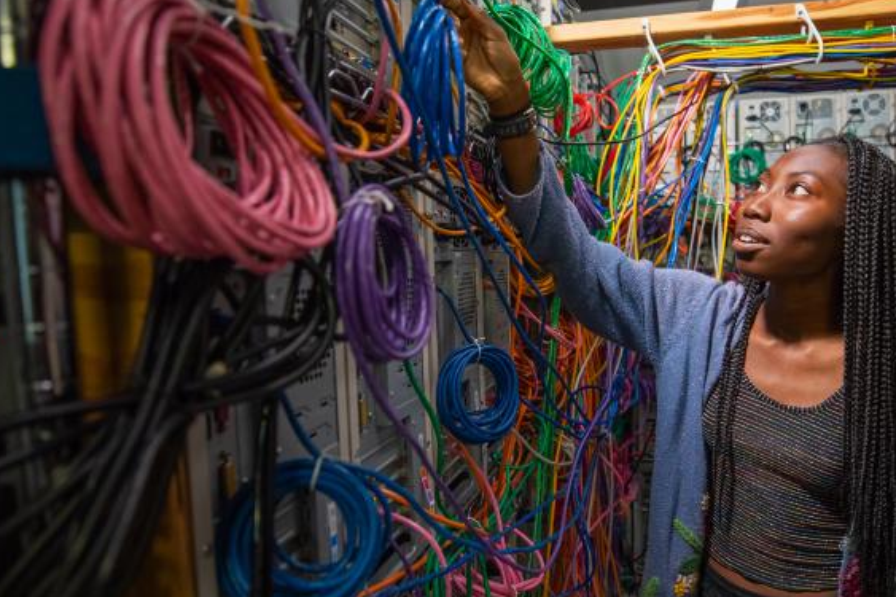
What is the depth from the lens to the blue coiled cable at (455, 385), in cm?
118.1
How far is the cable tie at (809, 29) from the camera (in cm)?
154.4
